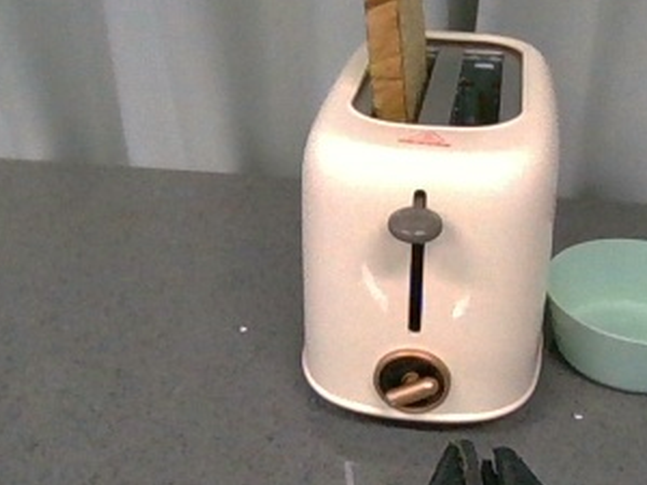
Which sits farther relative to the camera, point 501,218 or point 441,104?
point 441,104

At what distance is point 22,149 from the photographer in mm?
810

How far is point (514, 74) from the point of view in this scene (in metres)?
0.496

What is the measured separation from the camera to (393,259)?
1.336 ft

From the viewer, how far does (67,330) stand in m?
0.565

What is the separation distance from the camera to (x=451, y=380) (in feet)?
1.414

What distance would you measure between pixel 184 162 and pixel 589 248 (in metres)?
0.378

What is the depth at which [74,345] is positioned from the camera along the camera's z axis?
1.805ft

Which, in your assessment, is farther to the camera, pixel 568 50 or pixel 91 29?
pixel 91 29

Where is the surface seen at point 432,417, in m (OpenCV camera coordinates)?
(0.057, 0.092, 0.444)

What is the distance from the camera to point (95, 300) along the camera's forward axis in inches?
23.49

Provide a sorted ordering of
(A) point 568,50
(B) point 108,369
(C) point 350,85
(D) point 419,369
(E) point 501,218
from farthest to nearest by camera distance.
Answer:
(A) point 568,50
(B) point 108,369
(C) point 350,85
(D) point 419,369
(E) point 501,218

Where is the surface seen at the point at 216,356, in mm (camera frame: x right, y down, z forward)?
(-65, 71, 535)

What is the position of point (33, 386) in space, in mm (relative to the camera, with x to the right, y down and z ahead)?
(-169, 85, 513)

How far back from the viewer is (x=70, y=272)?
0.631 metres

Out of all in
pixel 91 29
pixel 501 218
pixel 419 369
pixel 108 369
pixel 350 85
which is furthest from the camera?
pixel 91 29

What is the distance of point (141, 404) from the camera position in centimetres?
49.5

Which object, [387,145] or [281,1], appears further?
[281,1]

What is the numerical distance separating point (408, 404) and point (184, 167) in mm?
421

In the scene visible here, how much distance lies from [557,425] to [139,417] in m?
0.234

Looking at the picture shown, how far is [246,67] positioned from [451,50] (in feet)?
0.774

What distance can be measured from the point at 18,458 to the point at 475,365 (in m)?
0.245

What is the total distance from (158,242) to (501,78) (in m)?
0.300
